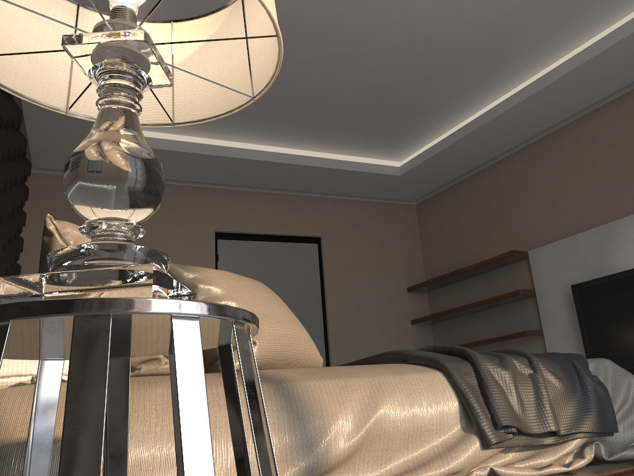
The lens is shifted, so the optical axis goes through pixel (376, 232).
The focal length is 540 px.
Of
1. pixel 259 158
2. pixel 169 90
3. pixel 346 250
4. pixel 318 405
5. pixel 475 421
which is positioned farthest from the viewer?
pixel 346 250

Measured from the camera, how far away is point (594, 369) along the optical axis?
1.75m

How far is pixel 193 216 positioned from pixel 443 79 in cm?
242

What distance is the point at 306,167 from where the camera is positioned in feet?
15.3

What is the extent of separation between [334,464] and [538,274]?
350 cm

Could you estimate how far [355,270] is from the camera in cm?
526

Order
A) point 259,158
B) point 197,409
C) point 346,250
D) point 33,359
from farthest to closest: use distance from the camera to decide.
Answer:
point 346,250 → point 259,158 → point 33,359 → point 197,409

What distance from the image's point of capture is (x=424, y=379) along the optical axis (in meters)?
1.47

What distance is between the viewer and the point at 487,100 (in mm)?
4274

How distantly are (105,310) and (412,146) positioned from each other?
451 centimetres

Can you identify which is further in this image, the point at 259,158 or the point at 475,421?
the point at 259,158

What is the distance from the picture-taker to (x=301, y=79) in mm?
3767

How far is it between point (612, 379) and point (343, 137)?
332 centimetres

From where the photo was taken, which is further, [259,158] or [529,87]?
[259,158]

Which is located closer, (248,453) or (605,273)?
(248,453)

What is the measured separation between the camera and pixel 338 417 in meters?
1.28

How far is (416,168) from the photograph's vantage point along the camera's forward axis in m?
4.95

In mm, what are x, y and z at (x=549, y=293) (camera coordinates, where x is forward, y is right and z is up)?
(4318, 1368, -482)

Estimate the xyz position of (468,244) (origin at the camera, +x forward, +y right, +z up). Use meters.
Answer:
(5.14, 0.87, -0.11)

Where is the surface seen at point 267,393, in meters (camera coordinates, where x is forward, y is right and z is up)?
(1.26, -0.25, -0.37)

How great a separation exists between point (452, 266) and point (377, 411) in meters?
4.02

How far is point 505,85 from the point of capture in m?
4.10

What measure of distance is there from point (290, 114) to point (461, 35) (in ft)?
4.73
